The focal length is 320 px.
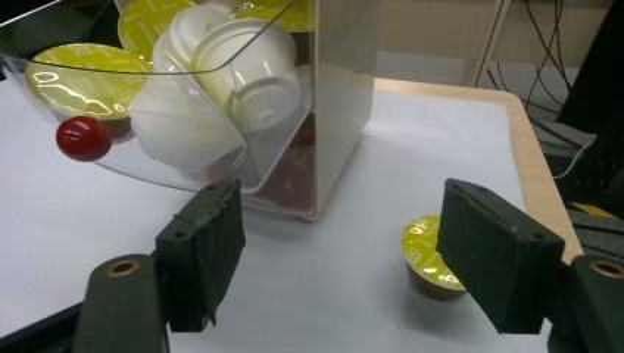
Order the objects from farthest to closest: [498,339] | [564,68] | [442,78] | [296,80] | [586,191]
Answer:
[442,78], [564,68], [586,191], [498,339], [296,80]

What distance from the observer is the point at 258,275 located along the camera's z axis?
21.5 cm

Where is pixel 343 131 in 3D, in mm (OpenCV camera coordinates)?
(24, -34, 241)

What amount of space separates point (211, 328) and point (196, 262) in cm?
14.4

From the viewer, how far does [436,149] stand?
32.6 cm

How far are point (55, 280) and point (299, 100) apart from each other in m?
0.21

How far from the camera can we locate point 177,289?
0.07 meters

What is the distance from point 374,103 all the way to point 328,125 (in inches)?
8.72

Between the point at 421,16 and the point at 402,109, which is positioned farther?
the point at 421,16

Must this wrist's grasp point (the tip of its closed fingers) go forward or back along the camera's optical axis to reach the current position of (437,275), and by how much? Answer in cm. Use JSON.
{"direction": "forward", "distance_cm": 5.8}

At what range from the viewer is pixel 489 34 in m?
1.38

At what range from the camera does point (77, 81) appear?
0.13 meters

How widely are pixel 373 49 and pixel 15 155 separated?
0.38m

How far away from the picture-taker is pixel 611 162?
3.827 ft

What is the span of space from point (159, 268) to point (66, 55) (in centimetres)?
14.0

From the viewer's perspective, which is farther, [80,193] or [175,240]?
[80,193]

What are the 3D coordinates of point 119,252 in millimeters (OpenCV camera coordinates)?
(-140, 55, 232)

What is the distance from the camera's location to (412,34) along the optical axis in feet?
4.85

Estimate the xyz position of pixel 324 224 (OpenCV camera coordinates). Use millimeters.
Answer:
(10, 37, 249)

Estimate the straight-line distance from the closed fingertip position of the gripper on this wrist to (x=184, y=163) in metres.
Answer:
0.07

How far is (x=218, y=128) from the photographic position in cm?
13.0

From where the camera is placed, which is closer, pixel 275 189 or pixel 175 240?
pixel 175 240

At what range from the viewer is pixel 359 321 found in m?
0.19

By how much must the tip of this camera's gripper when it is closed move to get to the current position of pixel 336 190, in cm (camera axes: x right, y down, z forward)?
(1.3, 0.6, 16.7)

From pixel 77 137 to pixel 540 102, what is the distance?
206.6 cm

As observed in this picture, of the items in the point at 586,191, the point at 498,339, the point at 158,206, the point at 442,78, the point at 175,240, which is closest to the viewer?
the point at 175,240

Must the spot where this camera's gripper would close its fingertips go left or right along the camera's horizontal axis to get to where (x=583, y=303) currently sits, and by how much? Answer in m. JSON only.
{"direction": "right", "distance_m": 0.040}
